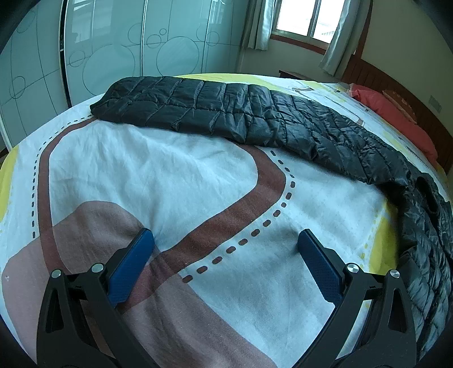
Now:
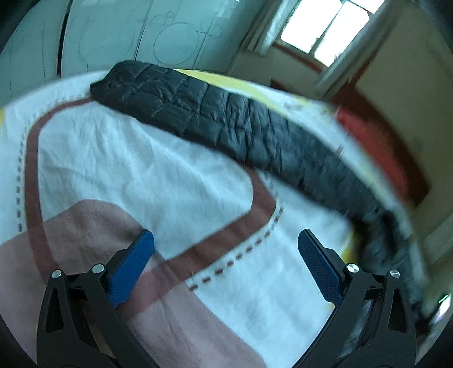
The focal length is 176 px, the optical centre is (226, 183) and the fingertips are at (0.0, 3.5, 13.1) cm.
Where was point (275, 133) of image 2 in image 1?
[279, 111]
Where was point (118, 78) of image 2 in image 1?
[115, 95]
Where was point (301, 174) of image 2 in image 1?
[311, 144]
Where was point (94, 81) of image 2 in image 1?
[94, 103]
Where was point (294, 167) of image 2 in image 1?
[302, 138]
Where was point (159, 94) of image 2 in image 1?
[154, 99]
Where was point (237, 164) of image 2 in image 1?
[238, 145]
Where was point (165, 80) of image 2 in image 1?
[160, 87]
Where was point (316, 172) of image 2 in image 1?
[330, 142]
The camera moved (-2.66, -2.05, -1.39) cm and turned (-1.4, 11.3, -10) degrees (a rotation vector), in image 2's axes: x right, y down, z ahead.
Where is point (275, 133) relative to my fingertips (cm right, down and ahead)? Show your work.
In image 1: (279, 111)
Lens distortion: too large to triangulate
Depth by eye ≈ 24.3 cm
Right of the camera ≈ 7.2 cm
Down from the camera ≈ -7.3 cm
Offset = (right, down, depth) − fingertips = (7.2, -7.3, 24.3) − (0.0, 3.5, 13.1) = (7.2, -10.8, 11.2) cm
Between the fingers? no
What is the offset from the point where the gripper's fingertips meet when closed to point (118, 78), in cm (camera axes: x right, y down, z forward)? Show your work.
In image 1: (115, 95)
Lens distortion: significant, but it mostly cancels in the depth
Without the rotation = (115, 95) rotated by (1.4, -11.3, 10) degrees = (79, 51)
Parallax in x = 79 − 118 = -39 px
Pixels from centre = 79 − 226 = -147 px
Depth = (focal length × move right − pixels from centre × move ahead) ÷ parallax = (176 × (-2.66) − (-147) × (-1.39)) ÷ (-39) = (-468.16 − 204.33) ÷ (-39) = -672.49 ÷ (-39) = 17.2 cm
Right of the camera ≈ -14.5 cm
Down from the camera ≈ -14.1 cm
Offset = (right, down, depth) − fingertips = (-14.5, -14.1, 17.2) − (0.0, 3.5, 13.1) = (-14.5, -17.6, 4.1) cm
Between the fingers? no
